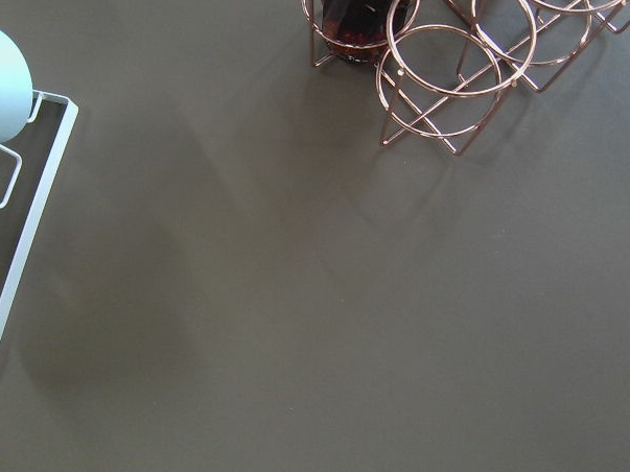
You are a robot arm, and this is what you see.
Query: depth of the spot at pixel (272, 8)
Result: 16.7 in.
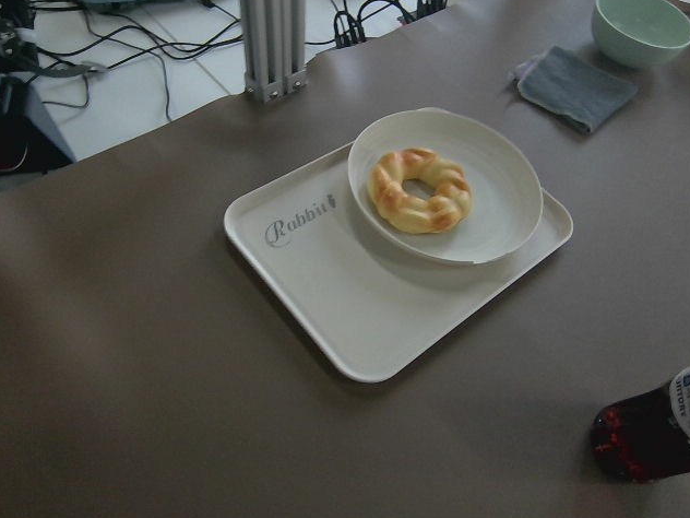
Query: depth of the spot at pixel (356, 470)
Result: 14.7 in.
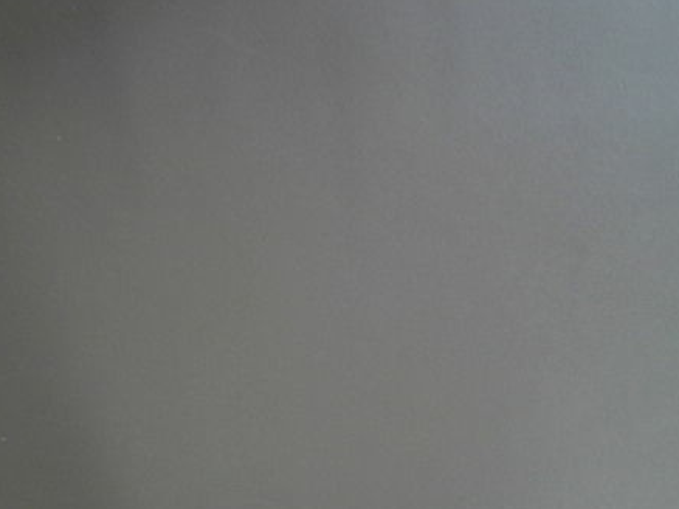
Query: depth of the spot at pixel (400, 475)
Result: 14.7 in.
